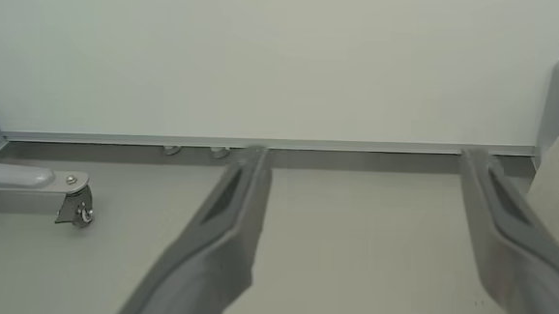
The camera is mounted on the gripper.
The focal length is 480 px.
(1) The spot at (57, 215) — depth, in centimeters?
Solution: ~78 centimeters
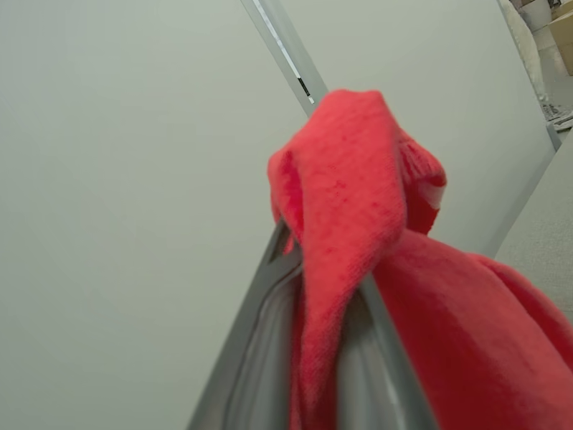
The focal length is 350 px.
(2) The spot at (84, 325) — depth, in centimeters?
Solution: ~51 centimeters
